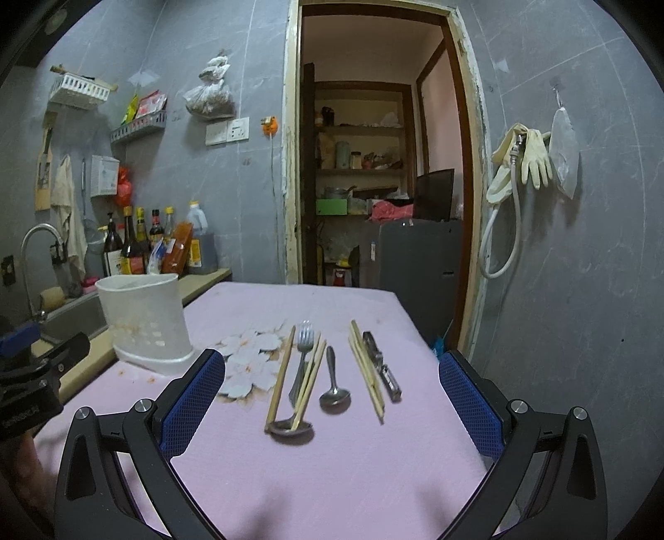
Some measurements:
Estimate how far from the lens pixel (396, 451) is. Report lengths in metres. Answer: 0.187 metres from the camera.
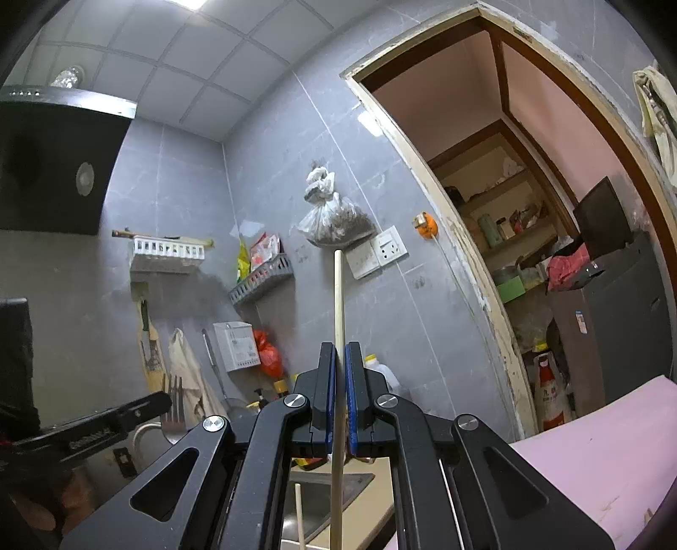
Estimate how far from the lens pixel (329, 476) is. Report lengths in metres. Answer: 0.506 metres from the camera.
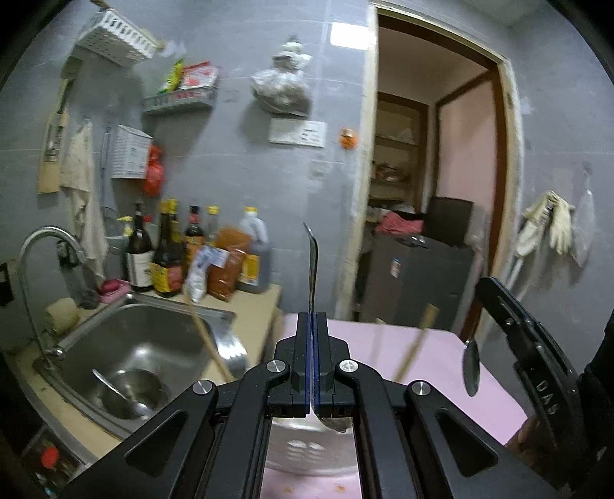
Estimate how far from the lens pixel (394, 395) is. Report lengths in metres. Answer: 0.067 metres from the camera.
